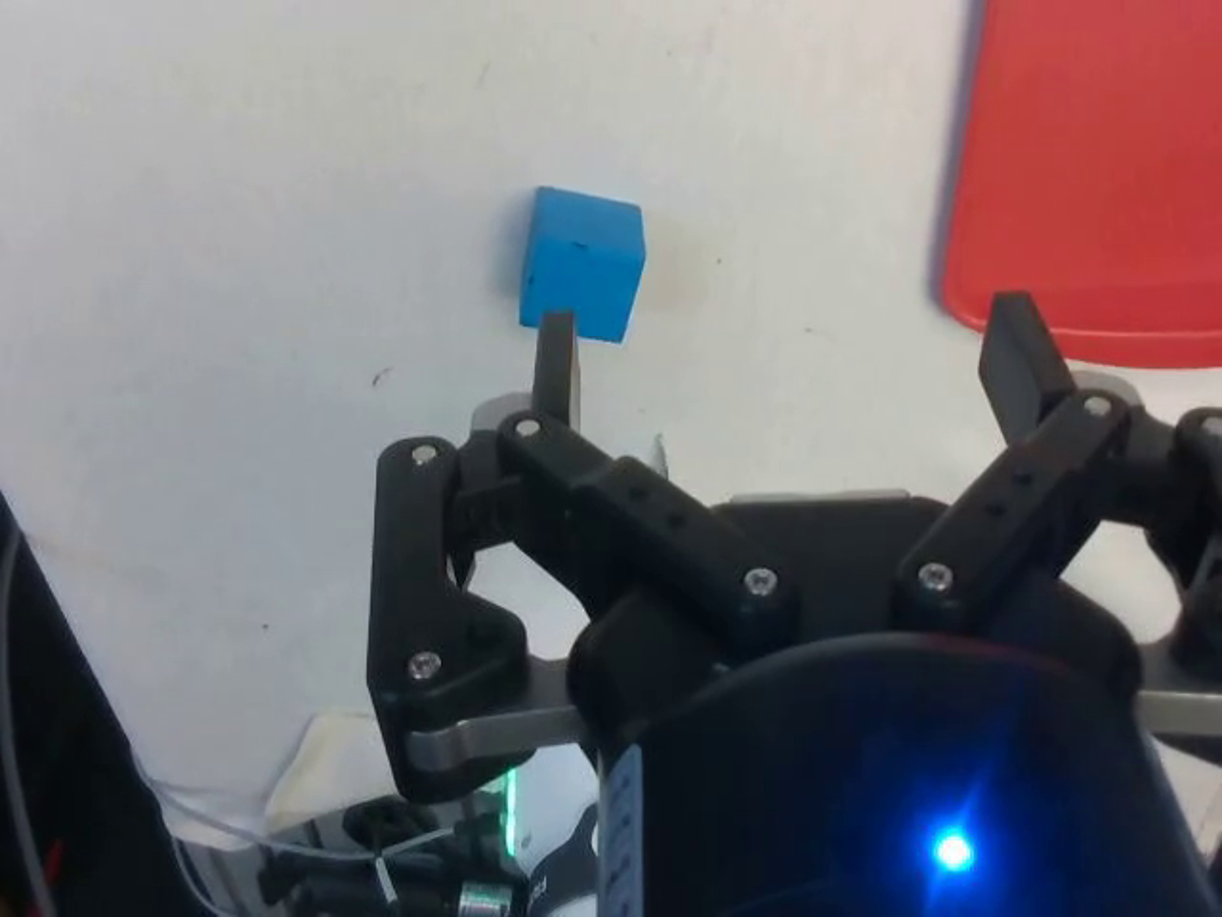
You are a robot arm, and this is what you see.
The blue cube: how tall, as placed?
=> I'd say 51 millimetres.
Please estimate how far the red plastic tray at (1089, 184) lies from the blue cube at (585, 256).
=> 240 millimetres
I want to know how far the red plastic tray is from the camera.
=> Approximately 546 millimetres.
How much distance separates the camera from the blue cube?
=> The blue cube sits about 514 millimetres away.
